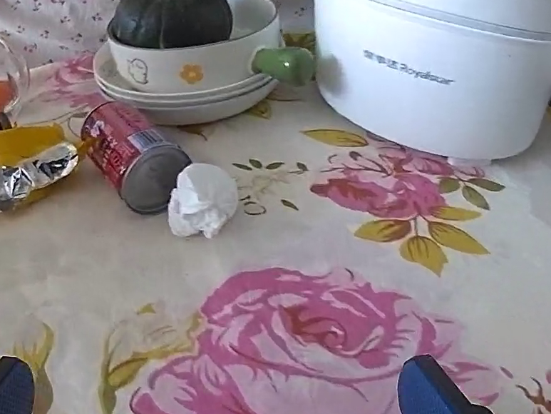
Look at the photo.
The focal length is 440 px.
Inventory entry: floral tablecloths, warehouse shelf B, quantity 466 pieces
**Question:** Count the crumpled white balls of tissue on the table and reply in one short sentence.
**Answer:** There is one crumpled white ball of tissue on the table.

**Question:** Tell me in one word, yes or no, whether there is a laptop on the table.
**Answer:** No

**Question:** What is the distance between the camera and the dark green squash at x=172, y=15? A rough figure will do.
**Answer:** around 31 centimetres

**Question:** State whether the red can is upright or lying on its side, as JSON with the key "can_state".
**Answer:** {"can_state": "lying on its side"}

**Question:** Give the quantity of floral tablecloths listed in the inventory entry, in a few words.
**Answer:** 466 pieces

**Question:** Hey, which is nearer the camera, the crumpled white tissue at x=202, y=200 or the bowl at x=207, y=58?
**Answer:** the crumpled white tissue

